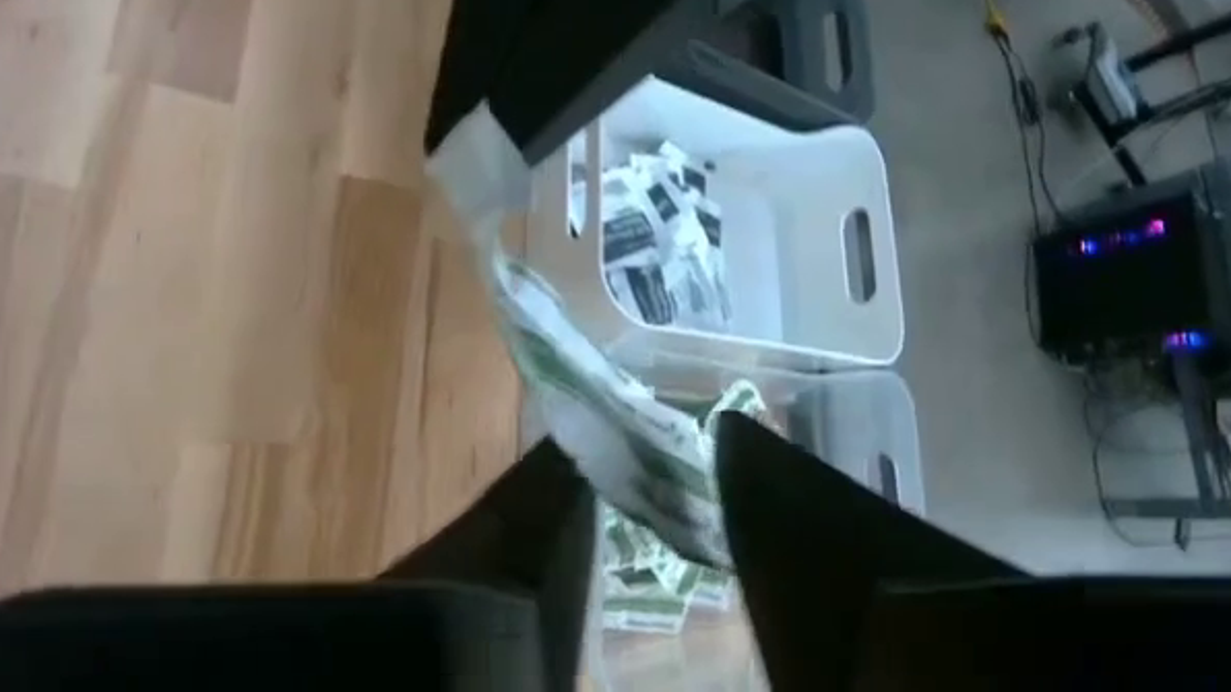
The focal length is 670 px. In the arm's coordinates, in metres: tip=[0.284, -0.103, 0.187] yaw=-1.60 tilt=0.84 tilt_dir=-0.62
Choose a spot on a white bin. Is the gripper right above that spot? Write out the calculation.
White bin: at (756, 238)
Spot straight below the gripper: (371, 488)
Offset right in the image ≈ 0.219 m
Offset up in the image ≈ 0.161 m
Image right, in the arm's axes = (cos(yaw), sin(yaw)) = (cos(-1.60), sin(-1.60)) = (-0.029, -1.000)
Image up, in the arm's axes = (-sin(yaw), cos(yaw)) = (1.000, -0.029)
Move = offset right × image right + offset up × image up = 0.219 × (-0.029, -1.000) + 0.161 × (1.000, -0.029) = (0.155, -0.224) m
New position = tip + move = (0.284, -0.103) + (0.155, -0.224) = (0.439, -0.327) m
Length of the move = √(0.155² + (-0.224)²) = 0.272 m
Lined up (within 0.02 m)? 0.272 ≥ 0.02, so no
